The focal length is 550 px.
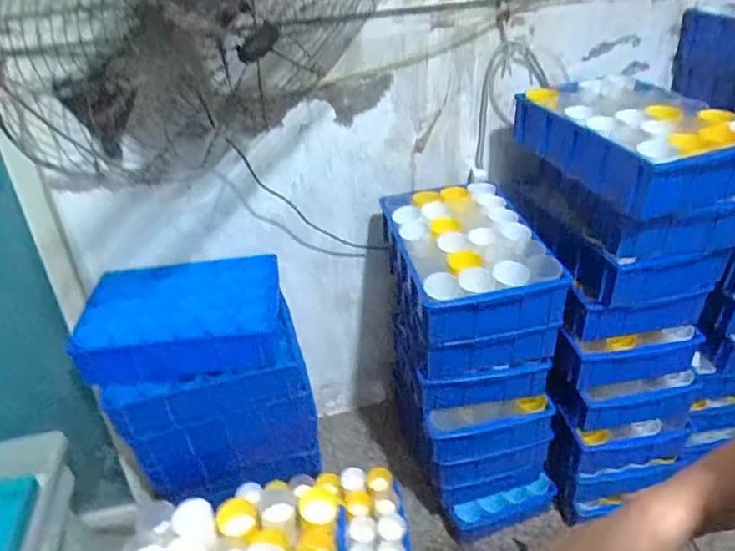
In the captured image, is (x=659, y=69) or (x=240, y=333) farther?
(x=659, y=69)

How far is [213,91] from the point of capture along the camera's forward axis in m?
0.996

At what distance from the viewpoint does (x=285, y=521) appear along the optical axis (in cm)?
88.5

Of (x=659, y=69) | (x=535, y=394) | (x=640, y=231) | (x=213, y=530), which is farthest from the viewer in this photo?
(x=659, y=69)

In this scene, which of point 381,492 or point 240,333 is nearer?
point 240,333

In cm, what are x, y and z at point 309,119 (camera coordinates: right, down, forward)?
(-12.4, -33.2, 116.9)

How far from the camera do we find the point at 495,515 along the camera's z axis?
1.295m

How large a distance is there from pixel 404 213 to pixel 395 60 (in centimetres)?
36.2

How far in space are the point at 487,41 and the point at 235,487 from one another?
3.888ft

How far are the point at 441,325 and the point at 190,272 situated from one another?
59.5cm

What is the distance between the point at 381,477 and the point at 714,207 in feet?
2.944

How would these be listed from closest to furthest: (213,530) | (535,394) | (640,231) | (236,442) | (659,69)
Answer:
(213,530), (640,231), (535,394), (236,442), (659,69)

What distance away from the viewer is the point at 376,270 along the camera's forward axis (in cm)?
139.7

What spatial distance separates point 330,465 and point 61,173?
97.3 centimetres

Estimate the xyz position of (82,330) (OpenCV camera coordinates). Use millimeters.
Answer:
(-582, 112, 1118)

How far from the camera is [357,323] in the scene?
149.0cm

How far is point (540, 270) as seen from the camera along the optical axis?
0.973 m

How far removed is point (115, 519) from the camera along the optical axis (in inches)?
53.18

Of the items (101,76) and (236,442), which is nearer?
(101,76)

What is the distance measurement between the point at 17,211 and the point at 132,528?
802 millimetres

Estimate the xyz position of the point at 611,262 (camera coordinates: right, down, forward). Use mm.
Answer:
(462, -24, 1035)

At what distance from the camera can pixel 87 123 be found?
3.615 ft

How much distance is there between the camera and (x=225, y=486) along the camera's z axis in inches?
50.19
